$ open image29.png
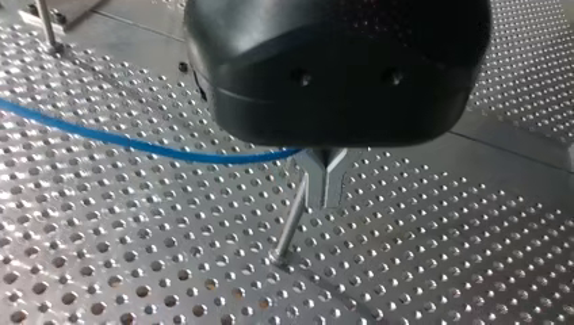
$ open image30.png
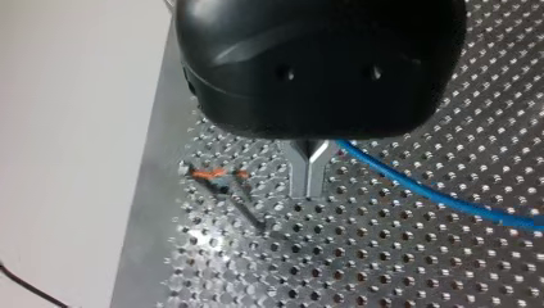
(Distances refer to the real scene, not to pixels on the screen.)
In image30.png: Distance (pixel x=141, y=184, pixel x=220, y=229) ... 10.0 centimeters
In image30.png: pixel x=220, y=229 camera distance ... 38.4 centimeters
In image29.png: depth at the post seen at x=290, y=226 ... 28.0 centimeters
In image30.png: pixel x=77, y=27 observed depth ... 52.1 centimeters
